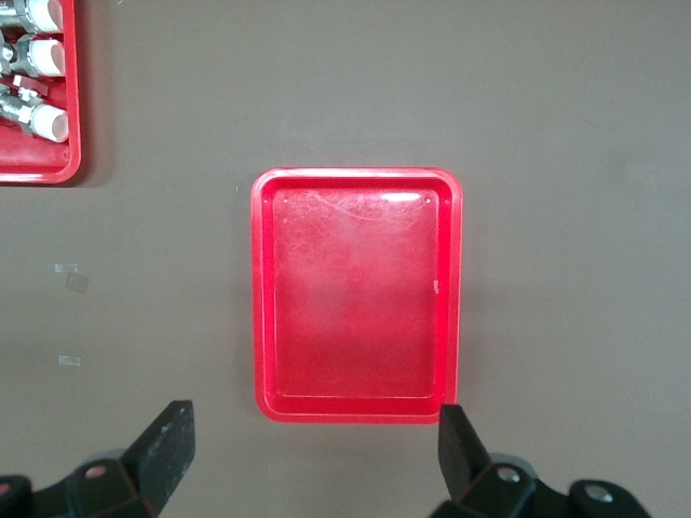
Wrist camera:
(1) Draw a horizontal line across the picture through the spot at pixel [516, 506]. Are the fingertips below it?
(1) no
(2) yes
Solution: 1
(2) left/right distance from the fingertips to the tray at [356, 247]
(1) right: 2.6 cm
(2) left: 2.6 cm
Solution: 1
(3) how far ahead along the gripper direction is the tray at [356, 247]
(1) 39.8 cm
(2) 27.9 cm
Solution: 1
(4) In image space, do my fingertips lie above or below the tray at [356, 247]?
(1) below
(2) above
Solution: 1
